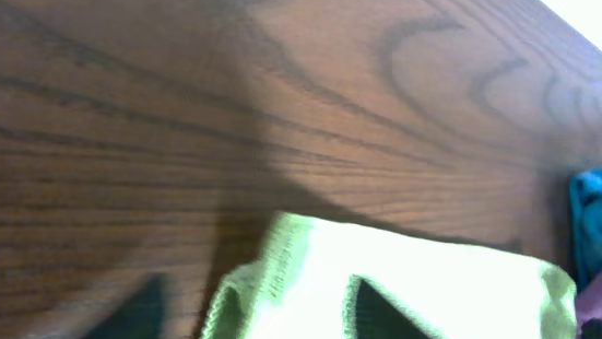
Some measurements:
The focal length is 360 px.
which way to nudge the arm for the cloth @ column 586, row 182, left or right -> right
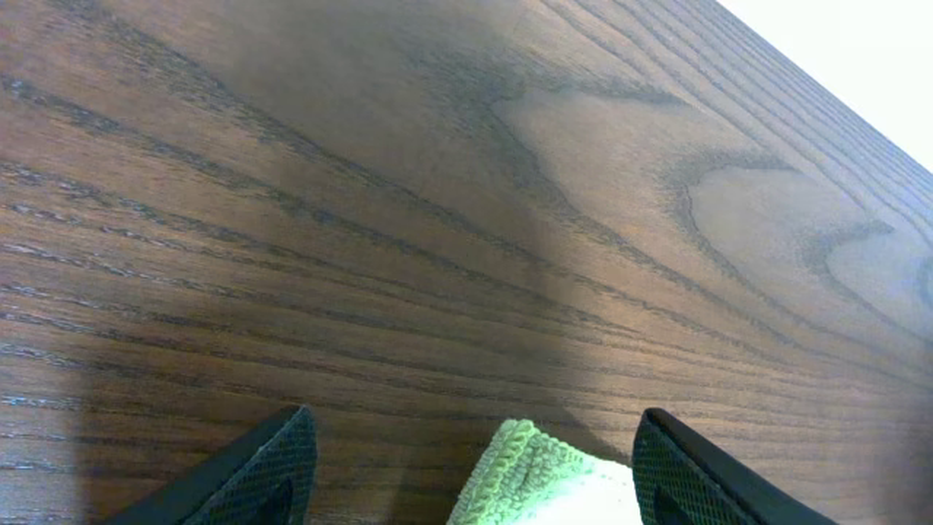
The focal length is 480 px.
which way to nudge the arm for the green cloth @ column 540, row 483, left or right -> right
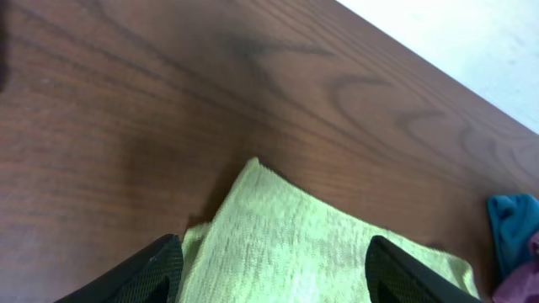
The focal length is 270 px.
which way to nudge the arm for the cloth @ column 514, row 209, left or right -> right
